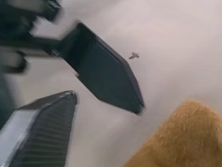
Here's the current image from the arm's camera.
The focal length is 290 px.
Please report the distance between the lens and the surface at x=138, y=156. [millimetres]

around 157 millimetres

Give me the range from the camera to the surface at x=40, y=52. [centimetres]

around 18.4 centimetres

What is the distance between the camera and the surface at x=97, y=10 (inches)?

around 10.3 inches

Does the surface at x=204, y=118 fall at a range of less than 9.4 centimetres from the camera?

no

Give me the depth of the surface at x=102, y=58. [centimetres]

around 17.0 centimetres

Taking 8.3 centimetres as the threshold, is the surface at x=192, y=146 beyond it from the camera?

yes

